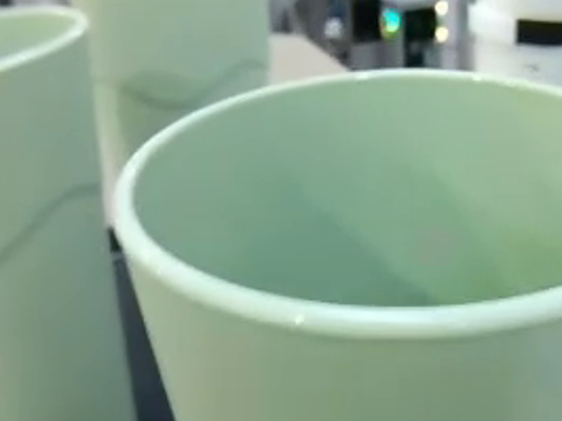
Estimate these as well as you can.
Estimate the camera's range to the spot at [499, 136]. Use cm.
14.1 cm
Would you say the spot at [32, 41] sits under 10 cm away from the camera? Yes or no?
No
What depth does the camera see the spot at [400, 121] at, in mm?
147 mm
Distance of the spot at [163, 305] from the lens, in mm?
96 mm
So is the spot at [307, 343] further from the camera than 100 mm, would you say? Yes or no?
No
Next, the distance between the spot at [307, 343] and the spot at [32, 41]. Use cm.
19.5 cm
